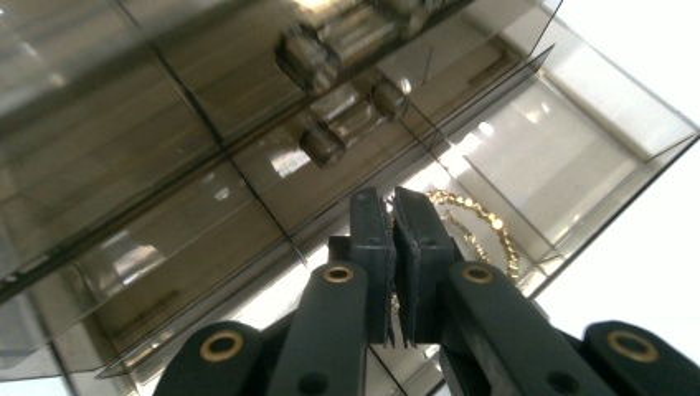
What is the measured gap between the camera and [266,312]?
13.5 centimetres

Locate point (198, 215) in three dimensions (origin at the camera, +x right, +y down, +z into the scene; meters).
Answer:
(-0.042, 0.005, 0.100)

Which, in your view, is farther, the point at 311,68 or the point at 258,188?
the point at 258,188

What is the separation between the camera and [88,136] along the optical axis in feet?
0.198

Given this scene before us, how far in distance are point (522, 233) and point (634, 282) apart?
1.82 inches

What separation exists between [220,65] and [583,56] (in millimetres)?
193

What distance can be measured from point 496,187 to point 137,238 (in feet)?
0.440

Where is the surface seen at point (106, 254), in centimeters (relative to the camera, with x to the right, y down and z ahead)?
(-6.0, 1.4, 8.7)

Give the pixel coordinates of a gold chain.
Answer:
(482, 223)

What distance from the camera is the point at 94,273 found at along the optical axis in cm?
9.0

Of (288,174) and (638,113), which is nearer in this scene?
(288,174)

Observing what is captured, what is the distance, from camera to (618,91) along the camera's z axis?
176mm

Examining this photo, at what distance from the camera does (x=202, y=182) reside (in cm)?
9.0

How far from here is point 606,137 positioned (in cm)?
16.4

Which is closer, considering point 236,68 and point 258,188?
point 236,68

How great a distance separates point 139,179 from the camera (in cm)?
7.5

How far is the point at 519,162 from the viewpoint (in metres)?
0.160
